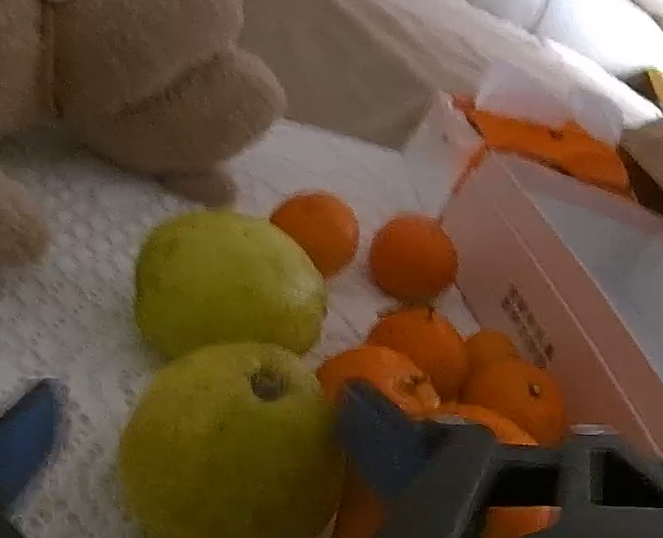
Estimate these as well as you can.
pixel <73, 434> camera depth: 0.175 meters
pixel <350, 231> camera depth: 0.292 meters
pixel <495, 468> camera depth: 0.094 meters
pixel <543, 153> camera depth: 0.402 meters
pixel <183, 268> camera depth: 0.194 meters
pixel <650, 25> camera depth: 1.868 meters
